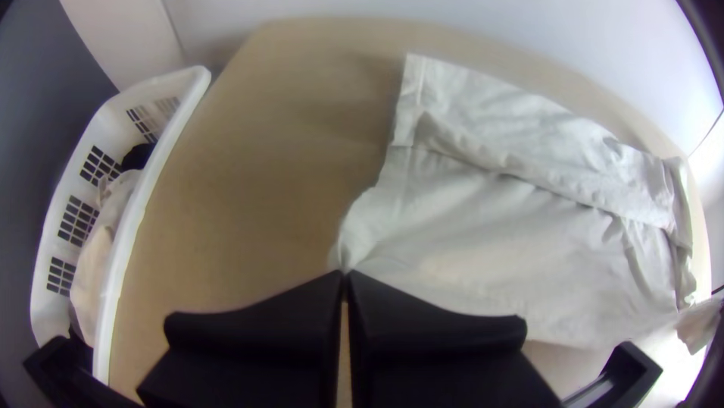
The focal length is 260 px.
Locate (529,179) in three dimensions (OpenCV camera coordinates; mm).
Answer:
(156, -23, 206)

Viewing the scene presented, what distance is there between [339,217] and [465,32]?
14.61 inches

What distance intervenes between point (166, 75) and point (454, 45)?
0.458m

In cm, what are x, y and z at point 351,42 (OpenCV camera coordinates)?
(-1.2, -22.2, 31.2)

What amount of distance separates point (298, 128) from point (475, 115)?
18.2cm

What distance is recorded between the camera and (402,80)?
0.272 m

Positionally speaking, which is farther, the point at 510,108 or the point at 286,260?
the point at 510,108

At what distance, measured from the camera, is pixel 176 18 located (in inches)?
17.08

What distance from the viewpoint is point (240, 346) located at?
36mm

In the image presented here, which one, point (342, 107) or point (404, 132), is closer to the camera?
point (404, 132)

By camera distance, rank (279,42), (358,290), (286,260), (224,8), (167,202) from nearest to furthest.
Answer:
(358,290) < (286,260) < (167,202) < (279,42) < (224,8)

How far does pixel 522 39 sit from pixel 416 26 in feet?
0.869

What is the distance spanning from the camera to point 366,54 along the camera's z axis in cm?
29.7

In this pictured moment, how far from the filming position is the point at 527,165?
0.205 meters

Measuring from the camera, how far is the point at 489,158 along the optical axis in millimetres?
205

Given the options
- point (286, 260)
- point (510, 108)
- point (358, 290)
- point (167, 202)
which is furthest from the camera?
point (510, 108)

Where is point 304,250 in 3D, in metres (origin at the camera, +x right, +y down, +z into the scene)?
(-0.044, 0.035, 0.192)

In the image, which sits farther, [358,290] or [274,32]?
[274,32]

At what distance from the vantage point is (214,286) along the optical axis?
179 millimetres

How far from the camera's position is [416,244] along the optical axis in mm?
186

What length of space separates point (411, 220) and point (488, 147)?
0.314ft

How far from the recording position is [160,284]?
0.582ft

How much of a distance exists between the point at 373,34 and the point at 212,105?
0.243 metres
